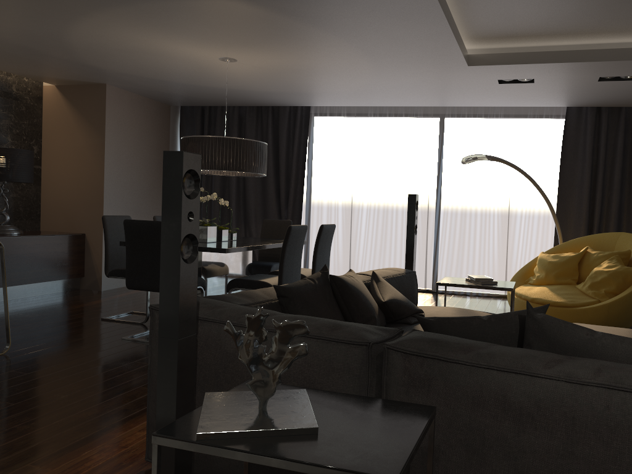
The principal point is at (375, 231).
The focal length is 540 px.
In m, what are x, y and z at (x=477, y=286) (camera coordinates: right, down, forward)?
(0.80, 0.43, 4.25)

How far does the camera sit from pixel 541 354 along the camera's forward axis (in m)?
1.67

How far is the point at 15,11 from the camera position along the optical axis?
410cm

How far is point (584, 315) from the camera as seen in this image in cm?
466

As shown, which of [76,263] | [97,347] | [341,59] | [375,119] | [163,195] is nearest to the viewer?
[163,195]

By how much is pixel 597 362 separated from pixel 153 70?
18.1 ft

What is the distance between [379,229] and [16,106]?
4727mm

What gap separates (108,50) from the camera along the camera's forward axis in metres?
5.07

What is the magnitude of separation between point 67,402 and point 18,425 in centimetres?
33

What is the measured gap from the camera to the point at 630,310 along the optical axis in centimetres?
460

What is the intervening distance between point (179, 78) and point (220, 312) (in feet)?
15.3

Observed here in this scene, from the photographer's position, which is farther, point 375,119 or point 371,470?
point 375,119

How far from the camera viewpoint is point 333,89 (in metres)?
6.31

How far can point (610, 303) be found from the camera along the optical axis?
4.57 metres

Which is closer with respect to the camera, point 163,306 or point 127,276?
point 163,306

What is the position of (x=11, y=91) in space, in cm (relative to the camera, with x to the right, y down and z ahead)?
(-428, -165, 638)

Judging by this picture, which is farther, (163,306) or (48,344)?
(48,344)

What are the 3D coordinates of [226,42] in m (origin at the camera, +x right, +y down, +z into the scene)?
(-1.28, -1.62, 4.65)

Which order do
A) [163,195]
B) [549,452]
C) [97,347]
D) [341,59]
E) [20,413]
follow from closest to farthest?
[549,452] → [163,195] → [20,413] → [97,347] → [341,59]

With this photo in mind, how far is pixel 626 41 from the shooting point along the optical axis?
4757mm

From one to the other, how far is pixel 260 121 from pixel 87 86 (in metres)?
2.24

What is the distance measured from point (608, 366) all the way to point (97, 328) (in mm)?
4406

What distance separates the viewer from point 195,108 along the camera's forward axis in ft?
26.1
